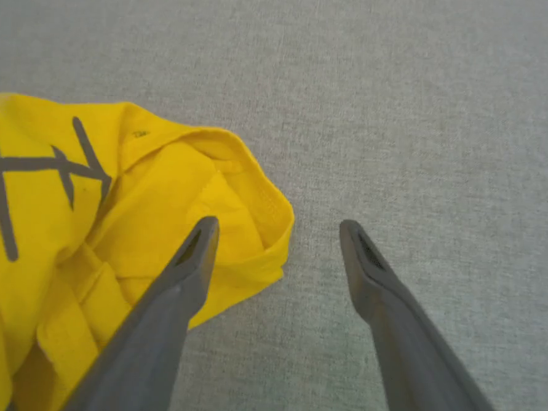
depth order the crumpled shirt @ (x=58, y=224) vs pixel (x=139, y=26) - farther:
pixel (x=139, y=26)
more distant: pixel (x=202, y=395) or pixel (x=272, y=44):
pixel (x=272, y=44)
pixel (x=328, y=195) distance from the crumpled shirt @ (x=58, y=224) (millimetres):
104
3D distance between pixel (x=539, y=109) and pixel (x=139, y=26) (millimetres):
228
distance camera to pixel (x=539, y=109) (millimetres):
157
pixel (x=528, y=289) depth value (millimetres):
127
